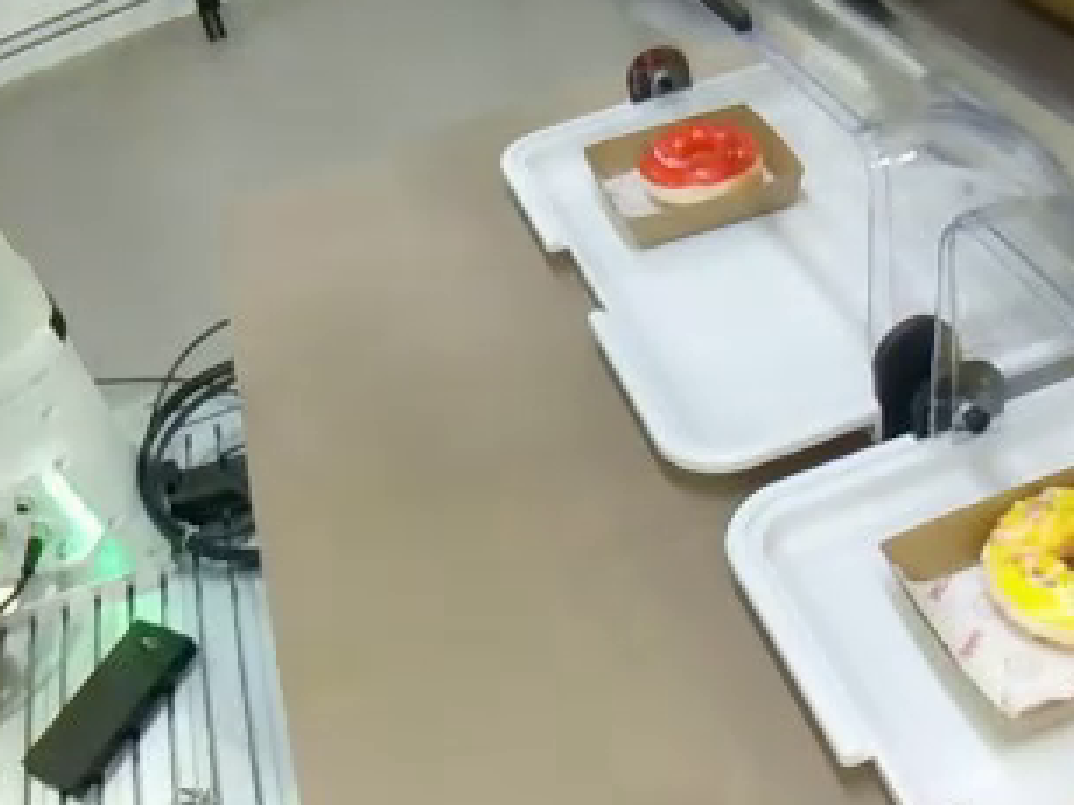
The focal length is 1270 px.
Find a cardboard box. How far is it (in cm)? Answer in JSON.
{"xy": [652, 222], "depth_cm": 90.5}
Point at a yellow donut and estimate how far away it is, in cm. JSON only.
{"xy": [1072, 554], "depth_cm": 59.3}
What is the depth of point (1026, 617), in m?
0.578
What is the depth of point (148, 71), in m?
3.885
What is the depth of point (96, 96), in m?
3.835
